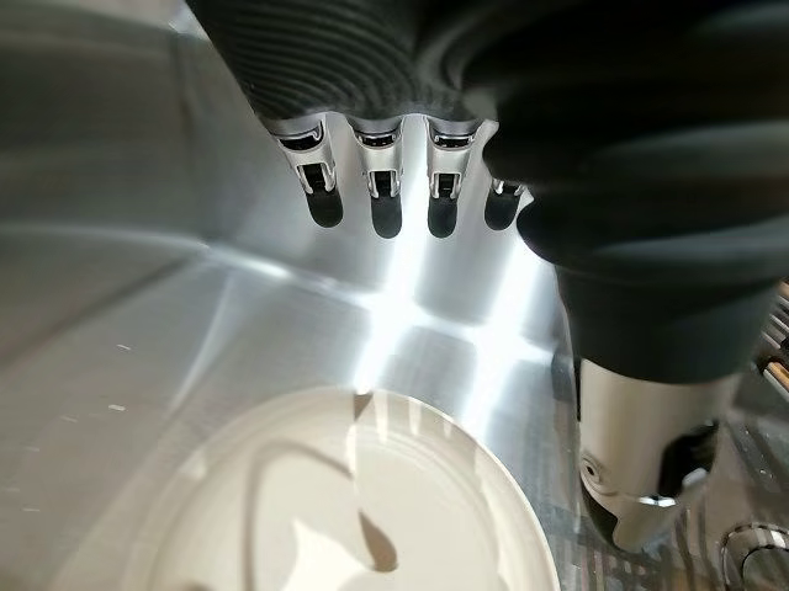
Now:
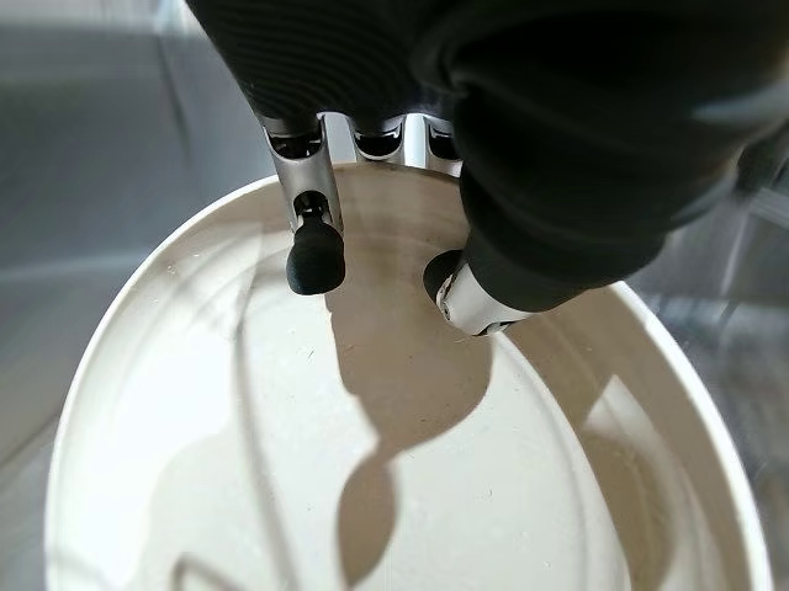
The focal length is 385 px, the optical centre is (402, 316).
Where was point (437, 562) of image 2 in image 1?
[220, 548]
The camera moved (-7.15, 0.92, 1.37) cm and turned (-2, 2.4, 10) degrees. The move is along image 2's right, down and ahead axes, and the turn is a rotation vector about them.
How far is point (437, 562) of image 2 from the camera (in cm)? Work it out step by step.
Match in image 1: (220, 548)
Lens distortion: small
With the camera's turn undone = (220, 548) rotated by (2, -2.4, -10) degrees = (246, 563)
Shift in x = 246 - 437 = -191 px
Pixels from centre = 246 - 402 = -156 px
Depth = (focal length · move right - pixels from centre · move ahead) / shift = (385 · (-7.15) - (-156) · 1.37) / (-191) = (-2752.75 - (-213.72)) / (-191) = -2539.03 / (-191) = 13.3 cm
